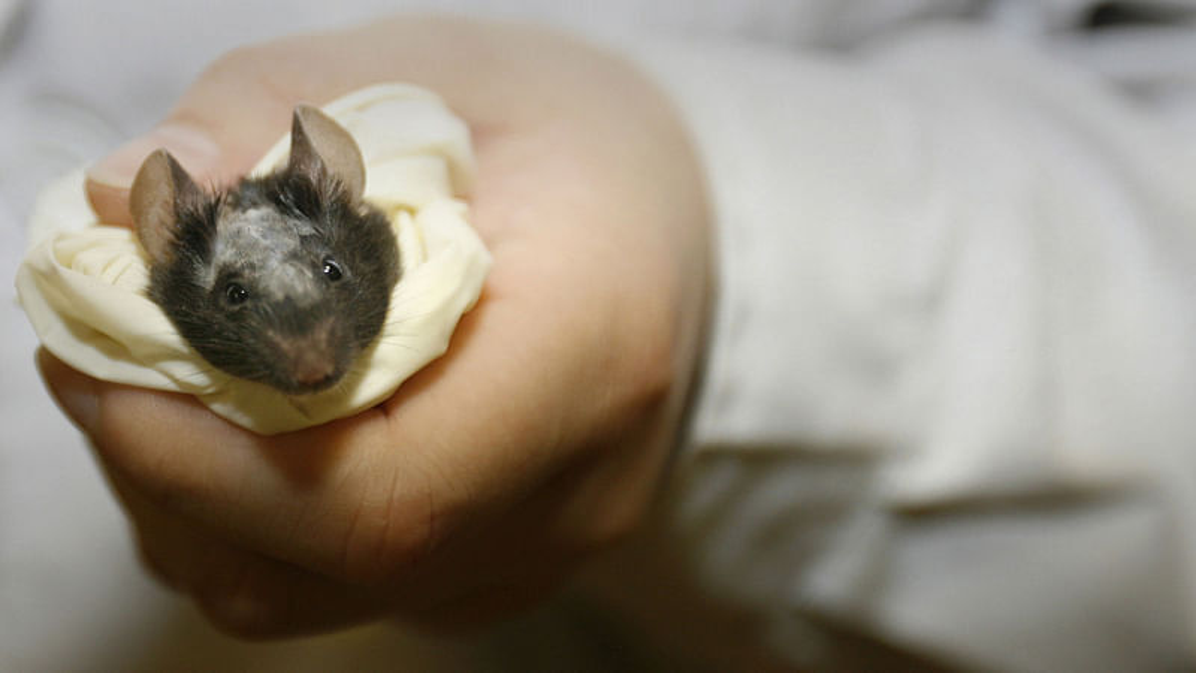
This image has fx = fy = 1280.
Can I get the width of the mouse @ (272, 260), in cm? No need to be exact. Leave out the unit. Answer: 3
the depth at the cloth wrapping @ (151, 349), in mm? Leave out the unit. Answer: 143
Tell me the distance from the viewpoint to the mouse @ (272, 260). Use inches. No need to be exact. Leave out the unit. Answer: 6
